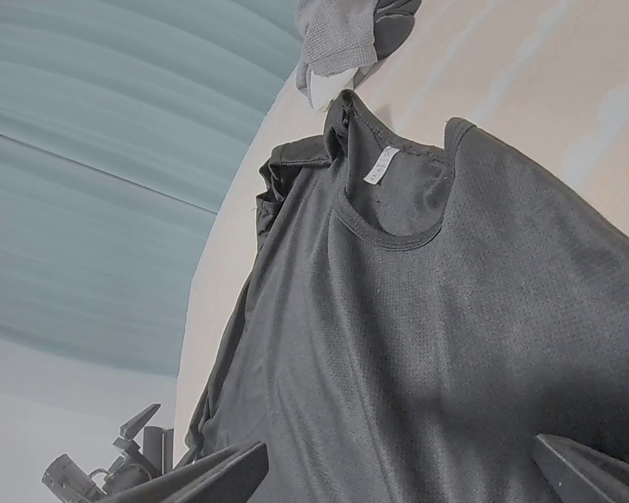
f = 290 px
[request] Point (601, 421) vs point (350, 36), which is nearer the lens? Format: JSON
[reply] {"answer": "point (601, 421)"}
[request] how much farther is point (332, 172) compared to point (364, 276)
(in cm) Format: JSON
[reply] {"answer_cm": 10.8}
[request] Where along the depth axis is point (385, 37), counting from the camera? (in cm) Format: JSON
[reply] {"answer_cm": 28.3}
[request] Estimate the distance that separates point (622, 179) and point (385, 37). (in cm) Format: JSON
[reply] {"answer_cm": 30.3}
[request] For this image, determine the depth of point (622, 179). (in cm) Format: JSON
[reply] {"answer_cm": 6.6}
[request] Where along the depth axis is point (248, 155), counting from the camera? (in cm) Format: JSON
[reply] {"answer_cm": 112.8}
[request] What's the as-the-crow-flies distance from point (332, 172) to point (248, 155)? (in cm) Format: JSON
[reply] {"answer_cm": 93.6}
